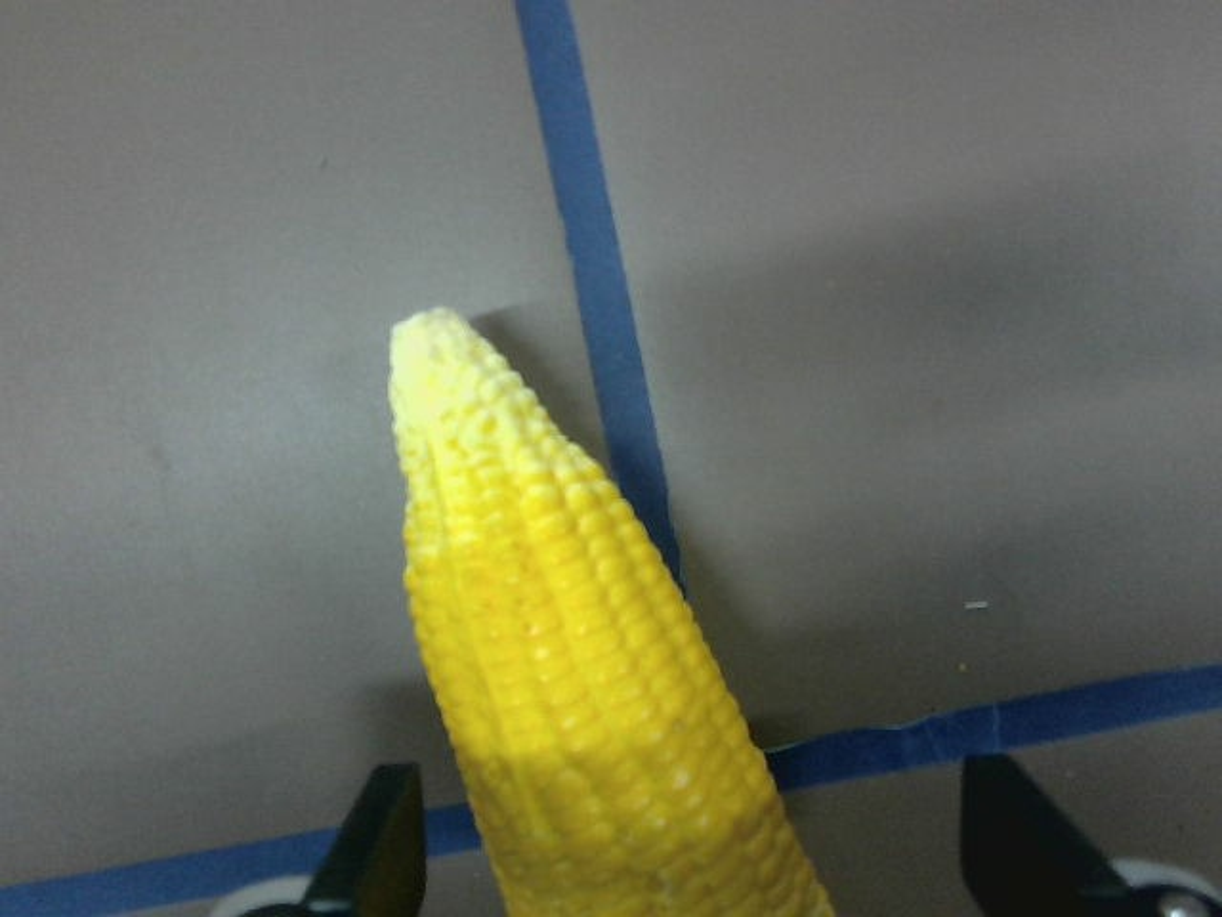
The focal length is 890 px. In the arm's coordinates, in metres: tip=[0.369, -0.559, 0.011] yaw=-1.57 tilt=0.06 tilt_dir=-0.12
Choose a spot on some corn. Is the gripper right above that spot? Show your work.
Corn: at (621, 788)
Going straight down, the gripper lands at: (685, 779)
Gap right in the image ~ -0.011 m
Gap up in the image ~ 0.011 m
Image right, in the arm's axes = (cos(yaw), sin(yaw)) = (cos(-1.57), sin(-1.57)) = (0.001, -1.000)
Image up, in the arm's axes = (-sin(yaw), cos(yaw)) = (1.000, 0.001)
Move = gap right * image right + gap up * image up = -0.011 * (0.001, -1.000) + 0.011 * (1.000, 0.001) = (0.011, 0.011) m
Target = tip + move = (0.369, -0.559) + (0.011, 0.011) = (0.380, -0.548) m
Distance to move = sqrt(0.011**2 + 0.011**2) = 0.016 m
Lined up (within 0.02 m)? 0.016 < 0.02, so yes
